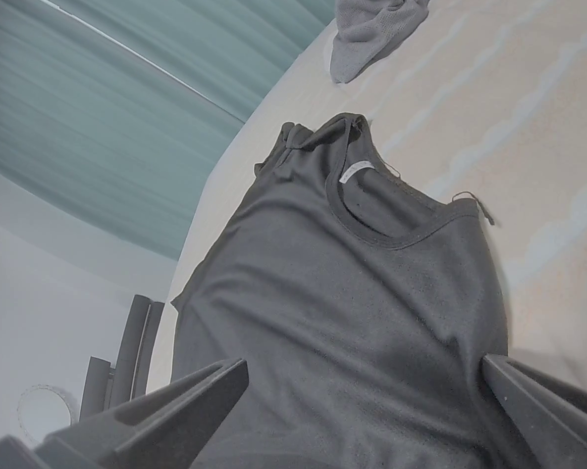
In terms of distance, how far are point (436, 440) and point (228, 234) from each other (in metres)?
0.457

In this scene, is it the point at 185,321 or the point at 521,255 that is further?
the point at 185,321

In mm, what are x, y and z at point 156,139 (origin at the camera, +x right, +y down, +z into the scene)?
(-1008, -667, 1753)

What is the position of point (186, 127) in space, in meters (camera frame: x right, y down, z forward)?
(-0.768, -0.722, 1.708)

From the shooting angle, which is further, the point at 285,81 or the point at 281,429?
the point at 285,81

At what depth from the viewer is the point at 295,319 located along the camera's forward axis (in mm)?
215

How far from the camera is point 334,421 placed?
13.6cm

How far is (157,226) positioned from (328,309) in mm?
2497

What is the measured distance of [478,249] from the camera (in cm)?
10.4

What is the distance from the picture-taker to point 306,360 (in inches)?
7.17

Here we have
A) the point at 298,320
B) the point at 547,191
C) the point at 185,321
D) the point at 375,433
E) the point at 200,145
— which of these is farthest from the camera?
the point at 200,145

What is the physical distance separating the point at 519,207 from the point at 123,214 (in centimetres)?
268.4

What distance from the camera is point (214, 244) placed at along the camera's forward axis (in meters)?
0.553

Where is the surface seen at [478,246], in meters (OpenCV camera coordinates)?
(0.090, 0.006, 0.105)

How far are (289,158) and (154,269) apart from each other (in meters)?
2.487

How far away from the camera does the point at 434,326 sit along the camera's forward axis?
10.9 cm

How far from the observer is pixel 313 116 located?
16.47 inches

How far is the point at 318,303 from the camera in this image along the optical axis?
198 millimetres

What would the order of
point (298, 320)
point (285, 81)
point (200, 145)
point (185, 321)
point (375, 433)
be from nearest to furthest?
point (375, 433), point (298, 320), point (185, 321), point (285, 81), point (200, 145)

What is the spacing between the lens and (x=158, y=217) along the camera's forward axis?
7.417 feet

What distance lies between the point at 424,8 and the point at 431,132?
0.287 m

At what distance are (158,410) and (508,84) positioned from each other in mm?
249

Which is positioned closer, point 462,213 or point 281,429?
point 462,213
